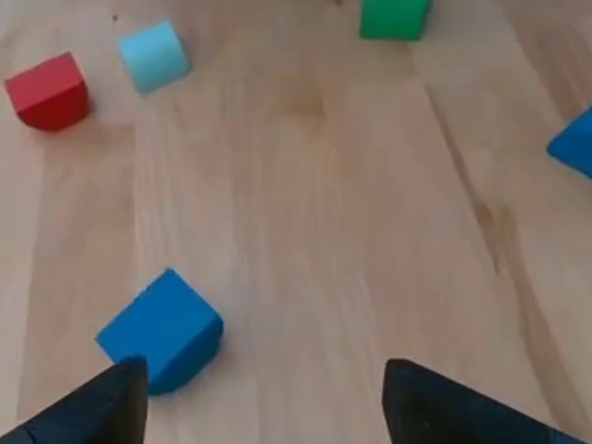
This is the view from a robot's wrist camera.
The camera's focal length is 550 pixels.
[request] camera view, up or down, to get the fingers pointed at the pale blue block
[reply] up
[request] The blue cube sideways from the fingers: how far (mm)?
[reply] 31mm left
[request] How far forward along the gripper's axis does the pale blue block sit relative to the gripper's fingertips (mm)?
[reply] about 210mm
